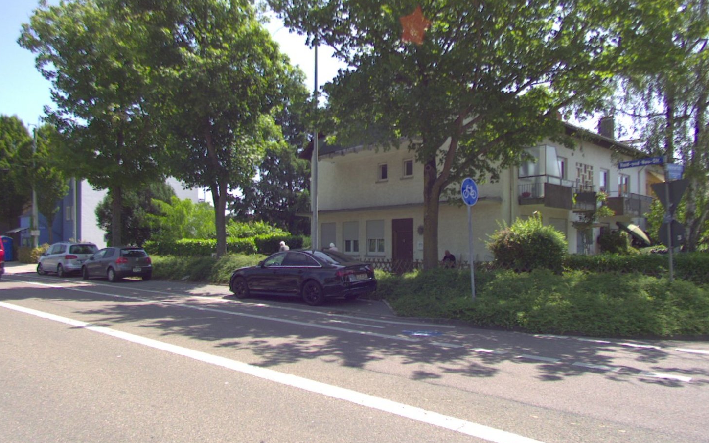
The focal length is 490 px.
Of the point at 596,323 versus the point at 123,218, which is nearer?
the point at 596,323

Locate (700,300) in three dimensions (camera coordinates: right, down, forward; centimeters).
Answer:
(667, 150, 976)

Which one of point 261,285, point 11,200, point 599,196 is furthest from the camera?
point 11,200

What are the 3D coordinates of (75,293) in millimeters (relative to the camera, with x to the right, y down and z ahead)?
(-9030, 2255, 15256)

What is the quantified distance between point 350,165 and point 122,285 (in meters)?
12.4

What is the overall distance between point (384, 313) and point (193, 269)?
1169cm

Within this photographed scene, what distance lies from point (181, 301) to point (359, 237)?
12694 millimetres

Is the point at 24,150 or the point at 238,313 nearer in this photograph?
the point at 238,313

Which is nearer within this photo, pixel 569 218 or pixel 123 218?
pixel 569 218

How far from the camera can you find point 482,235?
19.9 m

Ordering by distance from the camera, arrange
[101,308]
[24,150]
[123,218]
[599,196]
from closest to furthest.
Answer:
[101,308]
[599,196]
[123,218]
[24,150]

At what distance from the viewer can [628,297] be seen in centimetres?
1044

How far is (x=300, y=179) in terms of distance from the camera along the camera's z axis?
41736mm

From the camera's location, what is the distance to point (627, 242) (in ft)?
79.9

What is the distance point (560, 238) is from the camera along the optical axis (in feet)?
50.6

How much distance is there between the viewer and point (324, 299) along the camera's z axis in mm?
12440

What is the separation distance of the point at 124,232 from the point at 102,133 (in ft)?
28.3

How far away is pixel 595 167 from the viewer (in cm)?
2544

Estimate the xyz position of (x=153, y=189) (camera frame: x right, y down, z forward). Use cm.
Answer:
(-1385, -218, 3311)

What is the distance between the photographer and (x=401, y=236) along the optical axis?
23.0m

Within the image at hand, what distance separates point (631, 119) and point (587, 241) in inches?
260

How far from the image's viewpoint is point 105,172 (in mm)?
24121

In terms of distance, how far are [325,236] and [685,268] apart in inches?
668
